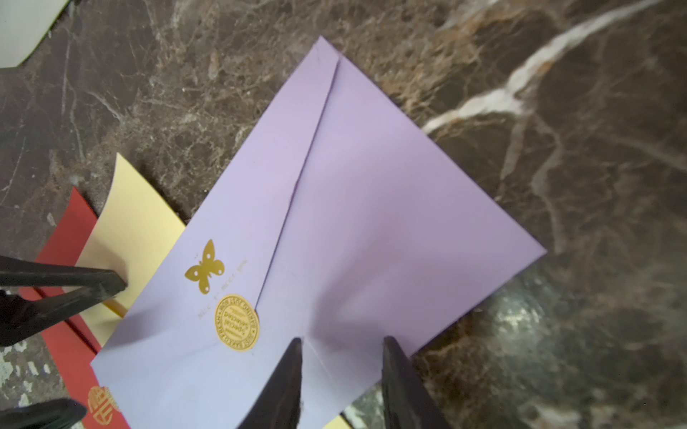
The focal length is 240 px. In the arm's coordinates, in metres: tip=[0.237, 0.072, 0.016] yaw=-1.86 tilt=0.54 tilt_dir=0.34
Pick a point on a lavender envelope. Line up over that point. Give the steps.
Lavender envelope: pixel (344, 219)
Where the gripper would land: (348, 341)
Gap right in the image ≈ -0.001 m
Gap up in the image ≈ 0.049 m
Image right, in the arm's axes = (cos(yaw), sin(yaw)) = (cos(-1.86), sin(-1.86)) = (-0.285, -0.958)
Image up, in the arm's axes = (-sin(yaw), cos(yaw)) = (0.958, -0.285)
Move = gap right · image right + gap up · image up = -0.001 · (-0.285, -0.958) + 0.049 · (0.958, -0.285) = (0.047, -0.013) m
New position = tip + move = (0.237, 0.072) + (0.047, -0.013) = (0.284, 0.059) m
Distance to move = √(0.047² + (-0.013)²) = 0.049 m
Lined up already (within 0.02 m)? 0.049 ≥ 0.02, so no
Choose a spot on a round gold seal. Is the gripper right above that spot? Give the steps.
Round gold seal: pixel (237, 325)
Where the gripper would land: (348, 341)
Gap right in the image ≈ -0.055 m
Gap up in the image ≈ 0.000 m
Image right, in the arm's axes = (cos(yaw), sin(yaw)) = (cos(-1.86), sin(-1.86)) = (-0.285, -0.958)
Image up, in the arm's axes = (-sin(yaw), cos(yaw)) = (0.958, -0.285)
Move = gap right · image right + gap up · image up = -0.055 · (-0.285, -0.958) + 0.000 · (0.958, -0.285) = (0.016, 0.053) m
New position = tip + move = (0.237, 0.072) + (0.016, 0.053) = (0.253, 0.125) m
Distance to move = √(0.016² + 0.053²) = 0.055 m
Lined up (within 0.02 m)? 0.055 ≥ 0.02, so no
